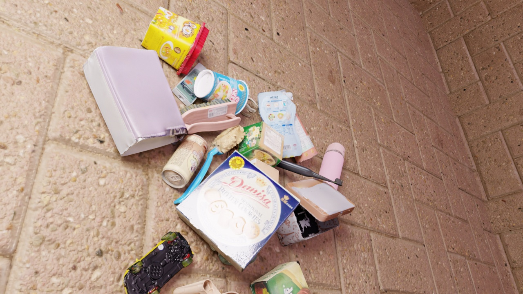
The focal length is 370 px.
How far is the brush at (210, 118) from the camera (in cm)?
84.4
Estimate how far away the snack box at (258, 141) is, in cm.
94.0
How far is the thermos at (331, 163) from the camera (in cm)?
118.3
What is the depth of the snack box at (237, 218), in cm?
76.5
